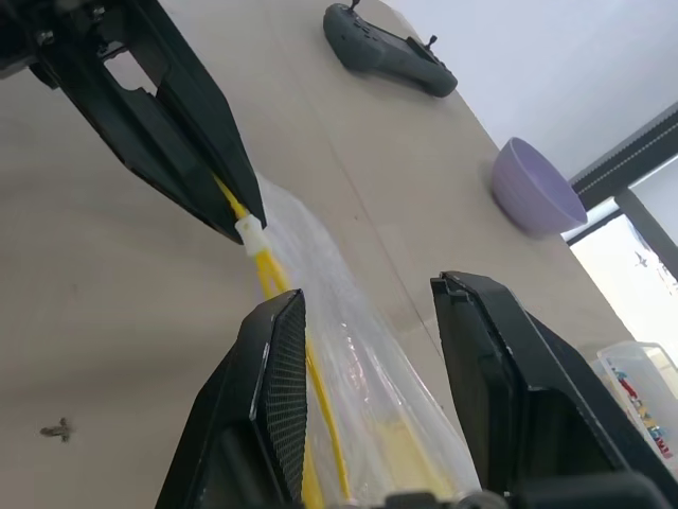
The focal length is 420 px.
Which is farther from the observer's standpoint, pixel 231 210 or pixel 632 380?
pixel 632 380

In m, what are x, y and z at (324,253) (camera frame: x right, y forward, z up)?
(-0.007, 0.247, 0.000)

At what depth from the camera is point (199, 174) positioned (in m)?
0.136

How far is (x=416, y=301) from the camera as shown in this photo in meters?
0.286

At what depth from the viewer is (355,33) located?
42.9 centimetres

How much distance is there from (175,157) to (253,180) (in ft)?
0.086

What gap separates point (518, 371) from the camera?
61 mm

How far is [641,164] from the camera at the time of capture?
83.1 cm

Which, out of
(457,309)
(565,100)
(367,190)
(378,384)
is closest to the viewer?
(457,309)

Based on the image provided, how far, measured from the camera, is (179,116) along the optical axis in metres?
0.132

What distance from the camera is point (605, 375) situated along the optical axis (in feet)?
1.271

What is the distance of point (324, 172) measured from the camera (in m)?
0.296

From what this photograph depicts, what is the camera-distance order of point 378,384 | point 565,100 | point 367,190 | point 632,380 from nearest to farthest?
1. point 378,384
2. point 367,190
3. point 632,380
4. point 565,100

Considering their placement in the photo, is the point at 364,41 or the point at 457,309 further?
the point at 364,41

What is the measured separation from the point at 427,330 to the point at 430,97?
38.5 centimetres

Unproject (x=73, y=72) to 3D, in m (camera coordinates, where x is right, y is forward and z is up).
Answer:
(-0.079, 0.125, 0.054)

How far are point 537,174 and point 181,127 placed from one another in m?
0.488

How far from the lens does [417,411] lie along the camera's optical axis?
228mm

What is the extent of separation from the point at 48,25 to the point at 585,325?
0.525 metres

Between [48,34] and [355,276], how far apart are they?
0.183 metres

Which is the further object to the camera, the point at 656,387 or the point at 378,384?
the point at 656,387

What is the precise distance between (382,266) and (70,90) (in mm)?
201

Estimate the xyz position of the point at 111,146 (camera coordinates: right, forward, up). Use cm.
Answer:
(-7.0, 12.9, 3.3)
